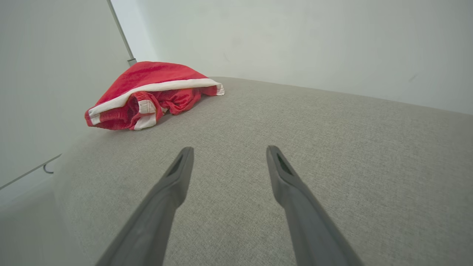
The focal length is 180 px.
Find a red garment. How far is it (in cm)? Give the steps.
Position in the image: (158, 87)
Edge pixels: (86, 120), (196, 71)
Span in the image = sqrt((196 - 86)^2 + (120 - 71)^2) = 120 px
True span ≈ 23.4 cm
Depth = focal length * true span / span in the image = 180 * 23.4 / 120 = 35.1 cm
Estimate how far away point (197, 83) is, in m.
0.377
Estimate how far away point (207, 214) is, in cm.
19.0
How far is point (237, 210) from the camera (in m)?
0.186
